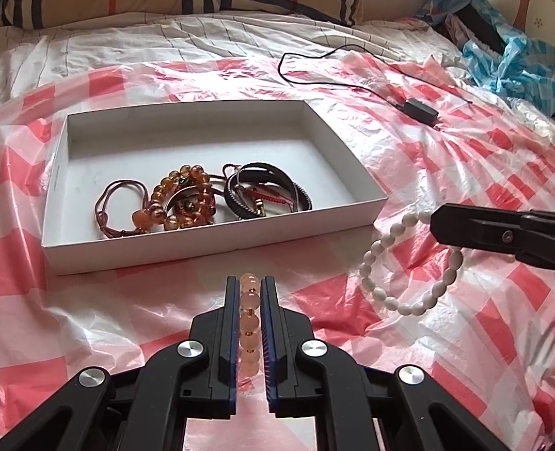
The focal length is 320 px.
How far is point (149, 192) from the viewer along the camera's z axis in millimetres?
269

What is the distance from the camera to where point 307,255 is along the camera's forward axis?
26.4cm

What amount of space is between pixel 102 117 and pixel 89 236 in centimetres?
14.8

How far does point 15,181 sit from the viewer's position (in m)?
0.218

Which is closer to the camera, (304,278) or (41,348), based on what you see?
(41,348)

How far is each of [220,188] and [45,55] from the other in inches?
21.98

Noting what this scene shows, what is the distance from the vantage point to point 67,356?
156mm

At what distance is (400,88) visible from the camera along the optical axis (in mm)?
615

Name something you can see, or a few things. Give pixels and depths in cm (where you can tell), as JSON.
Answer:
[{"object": "white box", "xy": [194, 247], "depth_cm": 22.9}, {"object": "pink bead bracelet", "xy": [250, 325]}]

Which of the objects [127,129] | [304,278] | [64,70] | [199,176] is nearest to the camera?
[304,278]

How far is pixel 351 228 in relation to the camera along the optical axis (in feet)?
0.970

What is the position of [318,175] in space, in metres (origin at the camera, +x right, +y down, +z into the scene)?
(0.045, -0.054, 0.344)

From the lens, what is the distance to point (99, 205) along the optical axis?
0.809 ft

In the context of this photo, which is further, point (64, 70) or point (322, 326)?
point (64, 70)

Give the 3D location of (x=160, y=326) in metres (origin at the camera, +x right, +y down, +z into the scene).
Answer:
(-0.075, 0.067, 0.192)

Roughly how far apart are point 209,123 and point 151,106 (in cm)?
7.2

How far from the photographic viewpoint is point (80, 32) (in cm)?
58.2

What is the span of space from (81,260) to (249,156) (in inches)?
8.09
